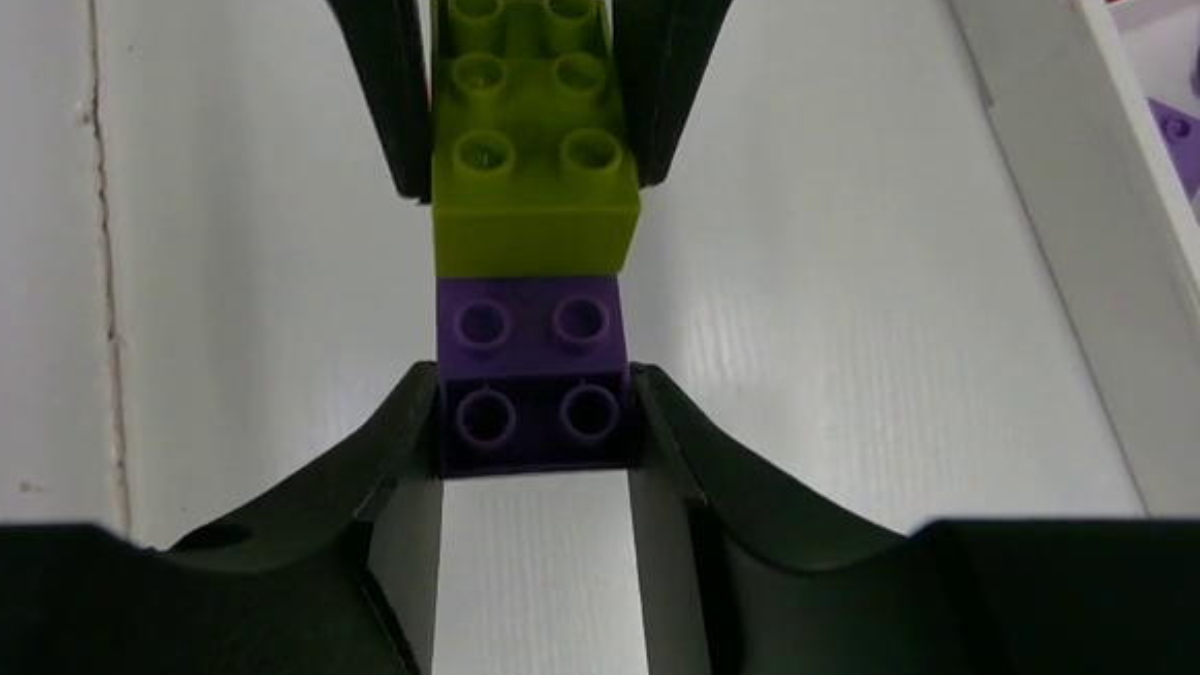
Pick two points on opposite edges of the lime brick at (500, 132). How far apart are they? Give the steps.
Physical size ≈ 2.9 cm
Endpoints: (434, 132), (624, 132)
Size in pixels = 624 - 434 = 190 px
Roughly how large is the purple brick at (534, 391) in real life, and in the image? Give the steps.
Physical size ≈ 3.2 cm
Endpoints: (530, 280), (537, 470)
Size in pixels = √((537 - 530)² + (470 - 280)²) = 190 px
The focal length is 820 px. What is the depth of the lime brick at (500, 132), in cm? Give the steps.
Depth = focal length × physical size / size in pixels = 820 × 2.9 / 190 = 12.5 cm
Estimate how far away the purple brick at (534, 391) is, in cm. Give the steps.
Depth = focal length × physical size / size in pixels = 820 × 3.2 / 190 = 13.8 cm
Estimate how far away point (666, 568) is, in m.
0.10
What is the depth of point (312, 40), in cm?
35.7
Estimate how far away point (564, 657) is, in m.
0.33
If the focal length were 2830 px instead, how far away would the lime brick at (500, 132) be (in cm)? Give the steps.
Depth = focal length × physical size / size in pixels = 2830 × 2.9 / 190 = 43.2 cm
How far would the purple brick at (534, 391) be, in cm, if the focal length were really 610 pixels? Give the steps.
Depth = focal length × physical size / size in pixels = 610 × 3.2 / 190 = 10.3 cm
